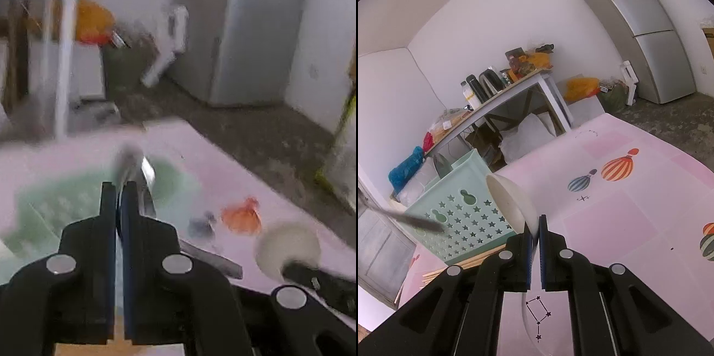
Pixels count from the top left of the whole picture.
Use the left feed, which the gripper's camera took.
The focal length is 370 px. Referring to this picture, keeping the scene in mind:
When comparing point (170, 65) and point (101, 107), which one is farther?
point (170, 65)

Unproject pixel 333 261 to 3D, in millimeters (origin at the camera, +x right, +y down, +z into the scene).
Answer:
(219, 125, 474)

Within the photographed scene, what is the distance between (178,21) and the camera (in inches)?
84.36

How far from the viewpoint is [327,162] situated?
59.37 inches

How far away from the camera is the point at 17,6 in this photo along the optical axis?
4.712 feet

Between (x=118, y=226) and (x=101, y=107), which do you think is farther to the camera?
(x=101, y=107)

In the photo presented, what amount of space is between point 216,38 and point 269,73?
18.34 inches

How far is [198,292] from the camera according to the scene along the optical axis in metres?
0.078

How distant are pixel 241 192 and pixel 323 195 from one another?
1095 millimetres

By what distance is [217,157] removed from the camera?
0.668m

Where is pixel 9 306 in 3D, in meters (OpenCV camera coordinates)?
(-0.033, 0.028, 0.067)

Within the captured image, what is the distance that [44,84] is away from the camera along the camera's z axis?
1.430 metres

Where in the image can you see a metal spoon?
(138, 171)

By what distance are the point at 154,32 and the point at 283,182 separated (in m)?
1.365

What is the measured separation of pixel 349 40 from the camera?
6.090ft

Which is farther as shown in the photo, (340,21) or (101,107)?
(340,21)

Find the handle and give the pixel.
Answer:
[209,257]

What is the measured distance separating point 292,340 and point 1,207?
43.9cm

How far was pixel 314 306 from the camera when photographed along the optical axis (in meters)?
0.075
